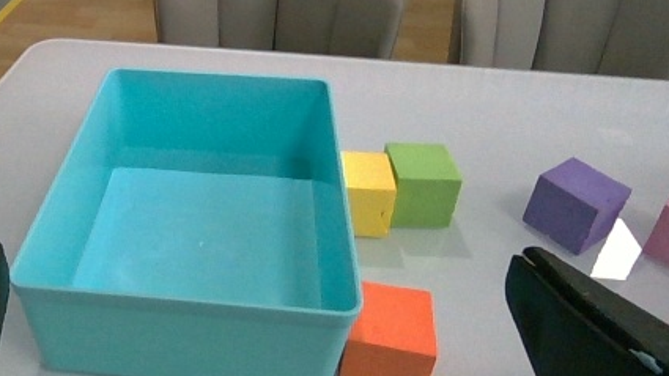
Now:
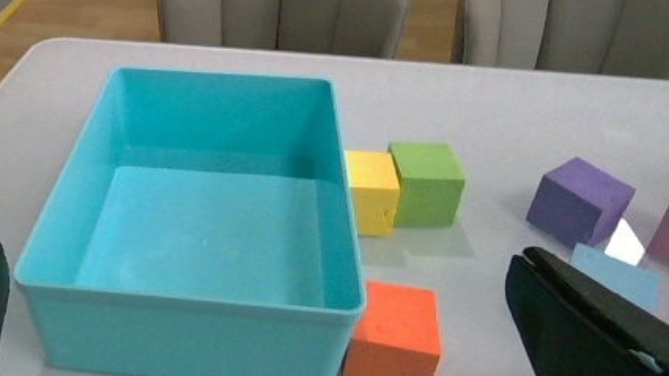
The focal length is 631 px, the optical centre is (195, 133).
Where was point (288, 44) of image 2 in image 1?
[285, 45]
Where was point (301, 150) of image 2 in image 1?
[298, 151]
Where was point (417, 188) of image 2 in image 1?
[414, 188]
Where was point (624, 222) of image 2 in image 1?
[620, 222]
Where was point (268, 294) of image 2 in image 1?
[265, 296]
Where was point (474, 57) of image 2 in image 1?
[471, 57]
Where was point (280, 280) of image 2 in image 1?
[277, 281]
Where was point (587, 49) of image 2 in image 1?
[584, 49]
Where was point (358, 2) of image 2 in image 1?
[355, 2]
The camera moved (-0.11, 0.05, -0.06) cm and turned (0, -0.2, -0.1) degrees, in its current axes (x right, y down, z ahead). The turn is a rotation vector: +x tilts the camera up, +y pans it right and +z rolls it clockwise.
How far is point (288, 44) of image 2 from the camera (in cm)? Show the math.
Same point in image 1: (285, 45)
Lens distortion: small
With the camera's turn undone = (285, 45) rotated by (0, 0.2, 0.1) degrees = (287, 45)
Disparity in x = 287 - 288 = -1 px, too small to triangulate
Depth by eye: about 112.9 cm
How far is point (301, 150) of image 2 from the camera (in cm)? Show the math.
Same point in image 1: (298, 151)
Lens distortion: small
With the camera's turn undone = (298, 151) rotated by (0, 0.2, 0.1) degrees = (300, 151)
Disparity in x = 300 - 301 = -1 px, too small to triangulate
Depth by eye: about 71.3 cm
